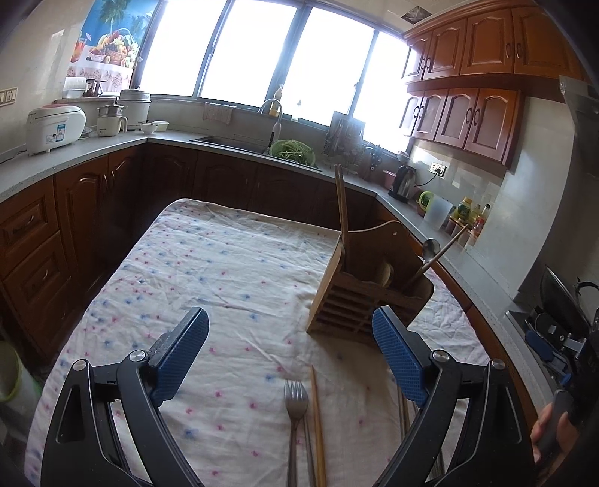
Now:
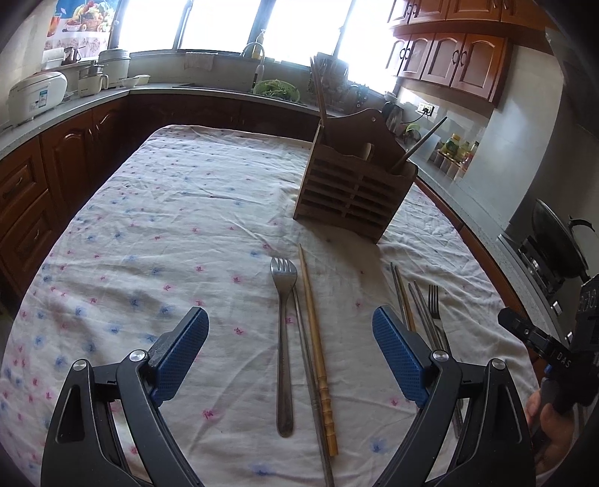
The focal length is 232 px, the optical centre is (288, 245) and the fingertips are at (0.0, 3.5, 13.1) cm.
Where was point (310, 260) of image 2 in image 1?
[320, 381]
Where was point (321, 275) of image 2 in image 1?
[329, 396]
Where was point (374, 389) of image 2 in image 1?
out of view
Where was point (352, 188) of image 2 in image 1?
[367, 310]
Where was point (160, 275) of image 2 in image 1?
[181, 397]
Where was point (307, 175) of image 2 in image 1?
[324, 297]
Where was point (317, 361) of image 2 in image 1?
[320, 473]
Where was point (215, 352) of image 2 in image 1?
[235, 469]
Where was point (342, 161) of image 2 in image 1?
[360, 288]
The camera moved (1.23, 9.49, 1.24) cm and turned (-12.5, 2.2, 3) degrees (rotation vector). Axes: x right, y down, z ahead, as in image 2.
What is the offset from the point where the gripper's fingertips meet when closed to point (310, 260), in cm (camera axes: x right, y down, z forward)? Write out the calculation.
Match in image 1: (320, 381)
Lens distortion: too large to triangulate
Estimated depth ≈ 27.9 cm
Right of the camera = (x − centre x) × depth / focal length = (310 − 288) × 27.9 / 232 = 2.6 cm
Down from the camera = (y − centre y) × depth / focal length = (260 − 245) × 27.9 / 232 = 1.8 cm
Offset = (right, down, depth) − fingertips = (2.6, 1.8, 27.9) − (0.0, 3.5, 13.1) = (2.6, -1.7, 14.8) cm
Between the fingers? no
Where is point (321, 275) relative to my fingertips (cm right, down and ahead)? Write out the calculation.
Match in image 1: (329, 396)
Lens distortion: too large to triangulate
Estimated depth ≈ 26.5 cm
Right of the camera = (x − centre x) × depth / focal length = (321 − 288) × 26.5 / 232 = 3.8 cm
Down from the camera = (y − centre y) × depth / focal length = (275 − 245) × 26.5 / 232 = 3.4 cm
Offset = (right, down, depth) − fingertips = (3.8, 3.4, 26.5) − (0.0, 3.5, 13.1) = (3.8, -0.1, 13.4) cm
Between the fingers? no
